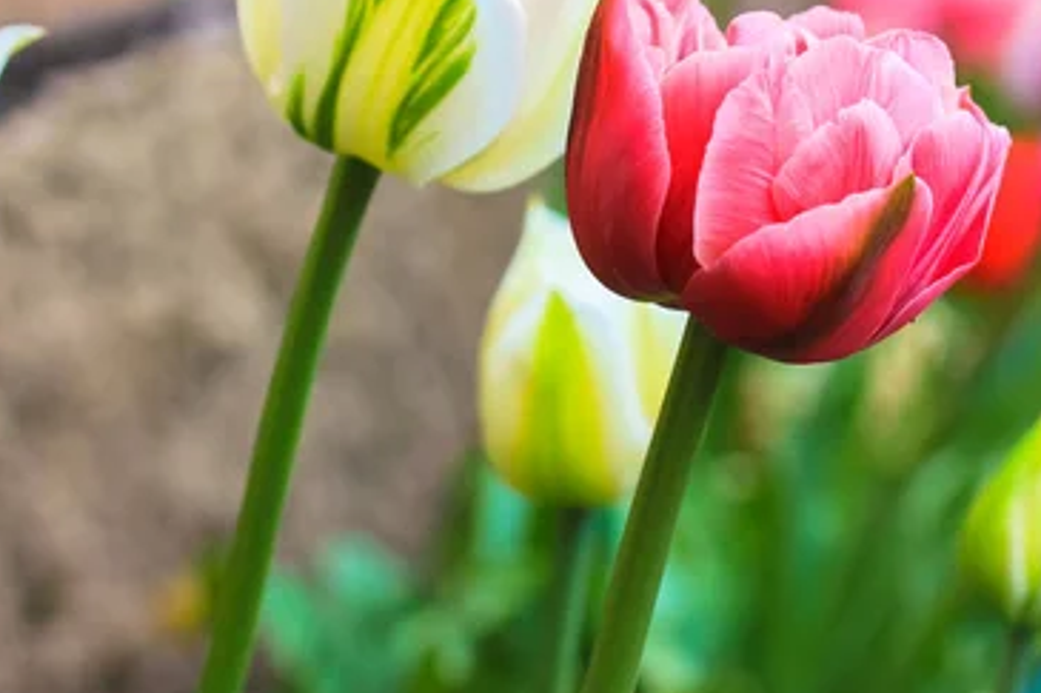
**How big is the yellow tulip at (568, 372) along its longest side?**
It's 2.0 in long.

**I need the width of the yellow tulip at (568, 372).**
Roughly 1.3 in.

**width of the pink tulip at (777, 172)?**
I'd say 2.4 in.

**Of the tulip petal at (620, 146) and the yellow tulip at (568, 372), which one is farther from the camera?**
The yellow tulip.

